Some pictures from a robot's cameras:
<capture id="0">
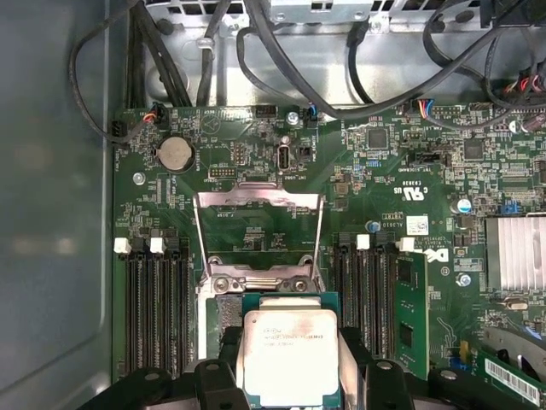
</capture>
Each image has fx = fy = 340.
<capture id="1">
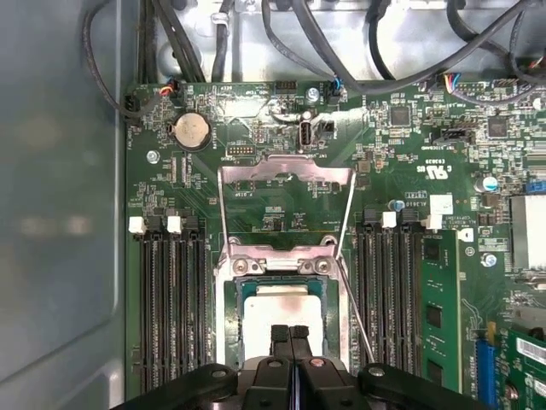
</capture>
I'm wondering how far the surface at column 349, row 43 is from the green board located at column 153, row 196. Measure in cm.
15.5
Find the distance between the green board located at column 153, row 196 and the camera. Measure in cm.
19.8
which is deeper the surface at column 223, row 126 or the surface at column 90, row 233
surface at column 223, row 126
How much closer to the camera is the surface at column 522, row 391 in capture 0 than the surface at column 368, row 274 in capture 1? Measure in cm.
4.7
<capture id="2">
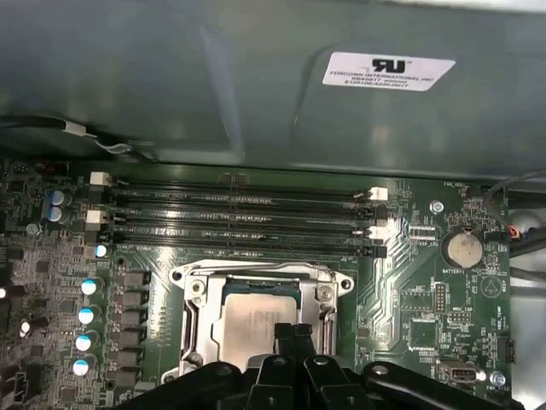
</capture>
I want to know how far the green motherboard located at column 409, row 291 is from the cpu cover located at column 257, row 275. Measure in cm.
8.7
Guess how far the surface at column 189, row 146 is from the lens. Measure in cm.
17.9
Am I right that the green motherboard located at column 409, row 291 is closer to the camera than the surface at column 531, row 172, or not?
No
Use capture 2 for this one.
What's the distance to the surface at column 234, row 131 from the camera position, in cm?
14.4
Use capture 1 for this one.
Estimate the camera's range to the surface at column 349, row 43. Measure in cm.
21.5
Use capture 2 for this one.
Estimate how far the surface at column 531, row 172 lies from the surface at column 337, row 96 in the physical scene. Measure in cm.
12.4
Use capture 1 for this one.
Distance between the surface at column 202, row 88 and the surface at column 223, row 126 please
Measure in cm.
2.6
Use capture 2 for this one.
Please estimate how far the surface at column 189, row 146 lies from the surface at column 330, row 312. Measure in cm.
11.6
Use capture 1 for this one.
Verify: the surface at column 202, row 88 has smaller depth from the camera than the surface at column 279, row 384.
No
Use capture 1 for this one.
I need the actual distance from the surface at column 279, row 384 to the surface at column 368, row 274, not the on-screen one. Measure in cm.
11.2
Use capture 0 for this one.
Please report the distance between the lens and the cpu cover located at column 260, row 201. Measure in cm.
20.6
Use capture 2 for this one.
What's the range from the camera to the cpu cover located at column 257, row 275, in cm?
18.6
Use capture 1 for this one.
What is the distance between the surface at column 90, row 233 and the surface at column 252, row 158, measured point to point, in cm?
9.2
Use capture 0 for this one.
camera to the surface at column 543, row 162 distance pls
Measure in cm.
20.2
